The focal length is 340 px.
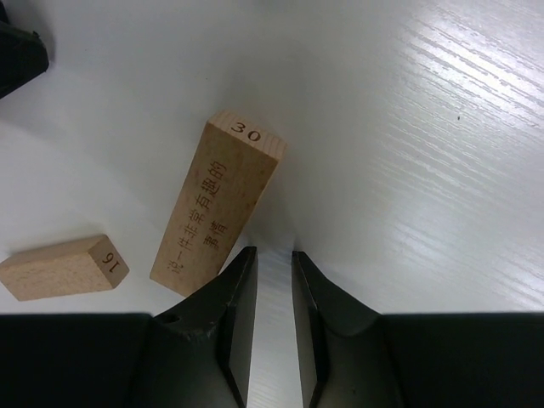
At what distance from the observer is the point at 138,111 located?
5.10 inches

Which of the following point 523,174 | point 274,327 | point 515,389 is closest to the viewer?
point 515,389

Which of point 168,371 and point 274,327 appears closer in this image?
point 168,371

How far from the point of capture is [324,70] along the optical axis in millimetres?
108

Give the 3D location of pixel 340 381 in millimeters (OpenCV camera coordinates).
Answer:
(10, 28, 54)

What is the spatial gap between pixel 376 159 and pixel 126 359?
0.10 meters

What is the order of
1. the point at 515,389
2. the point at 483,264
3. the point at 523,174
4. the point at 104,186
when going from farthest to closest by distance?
1. the point at 104,186
2. the point at 483,264
3. the point at 523,174
4. the point at 515,389

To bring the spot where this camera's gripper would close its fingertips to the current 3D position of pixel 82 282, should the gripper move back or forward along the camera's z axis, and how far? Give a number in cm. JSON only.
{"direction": "forward", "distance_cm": 2.2}

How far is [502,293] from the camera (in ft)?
0.45

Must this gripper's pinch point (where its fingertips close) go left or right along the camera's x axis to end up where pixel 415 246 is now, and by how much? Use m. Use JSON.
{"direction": "right", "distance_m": 0.058}

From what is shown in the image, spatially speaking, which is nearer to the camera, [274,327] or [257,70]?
[257,70]

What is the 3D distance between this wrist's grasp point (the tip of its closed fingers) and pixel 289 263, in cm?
0.9

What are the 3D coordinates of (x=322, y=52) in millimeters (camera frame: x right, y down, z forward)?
(14, -49, 106)

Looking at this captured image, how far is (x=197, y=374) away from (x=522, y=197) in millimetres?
120

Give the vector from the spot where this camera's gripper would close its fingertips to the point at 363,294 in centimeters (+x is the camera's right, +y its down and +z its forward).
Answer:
(4.2, 1.8, 0.3)

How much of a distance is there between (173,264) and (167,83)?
0.07 metres

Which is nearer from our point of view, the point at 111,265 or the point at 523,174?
the point at 523,174

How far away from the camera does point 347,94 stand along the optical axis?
4.35 inches

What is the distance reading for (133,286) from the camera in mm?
184

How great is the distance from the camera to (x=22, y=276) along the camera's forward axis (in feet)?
0.59

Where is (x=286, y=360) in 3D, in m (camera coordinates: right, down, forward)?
(0.005, 0.086, 0.188)

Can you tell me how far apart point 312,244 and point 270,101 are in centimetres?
6.2

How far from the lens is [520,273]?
5.11 inches

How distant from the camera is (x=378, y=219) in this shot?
13.1 centimetres

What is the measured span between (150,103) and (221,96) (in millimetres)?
29

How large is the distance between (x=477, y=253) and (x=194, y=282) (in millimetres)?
112

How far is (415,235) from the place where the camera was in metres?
0.13
